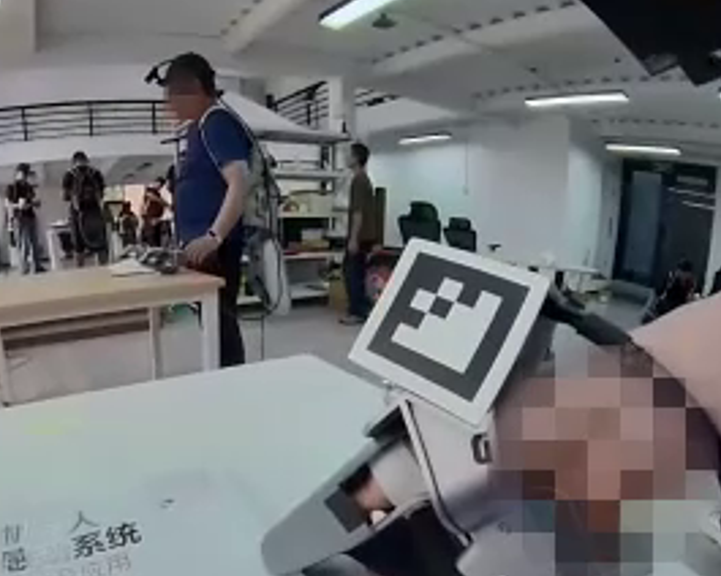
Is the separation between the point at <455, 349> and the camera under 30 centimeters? yes
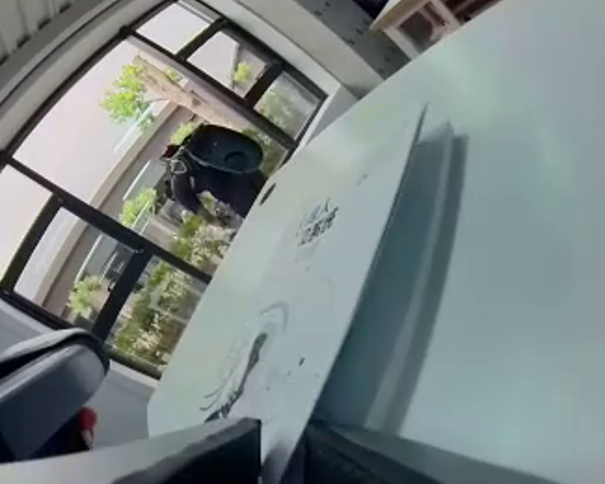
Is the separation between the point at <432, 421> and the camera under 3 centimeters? no
